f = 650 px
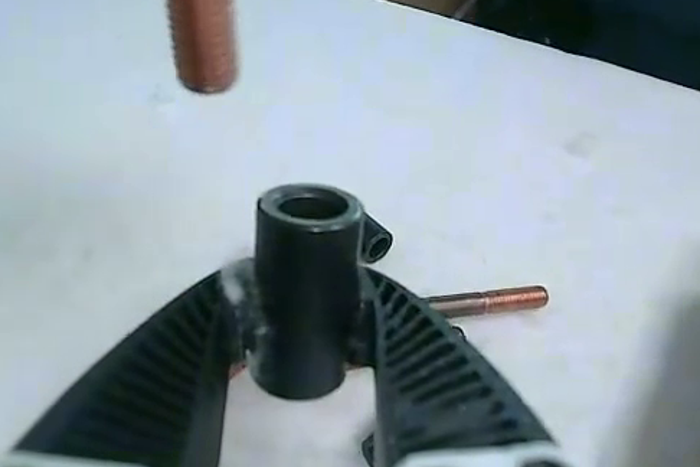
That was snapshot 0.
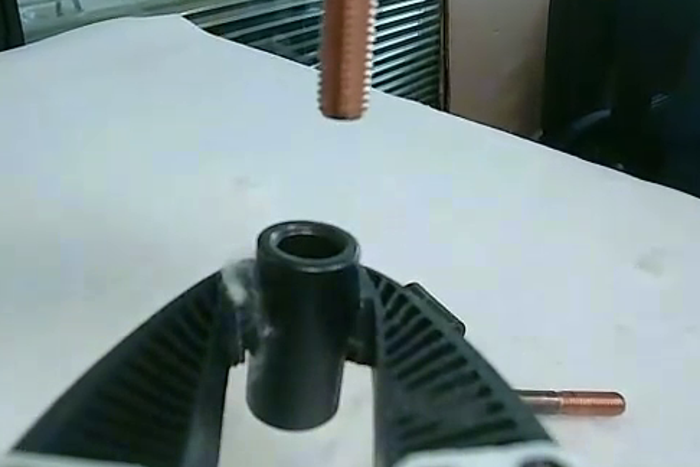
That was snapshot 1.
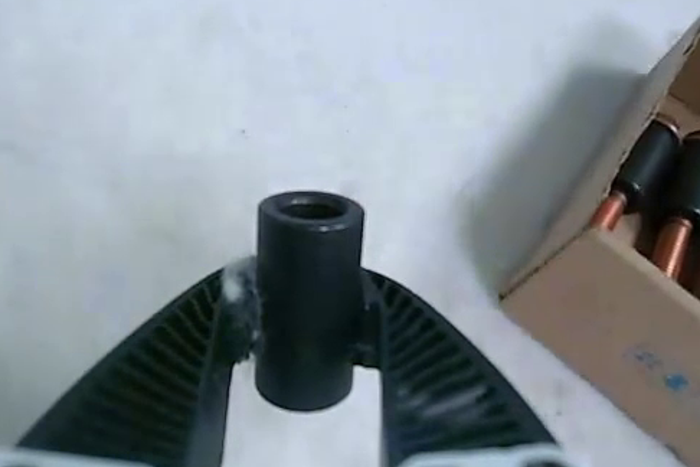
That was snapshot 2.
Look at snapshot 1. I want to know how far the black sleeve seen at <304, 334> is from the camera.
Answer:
Around 115 mm.
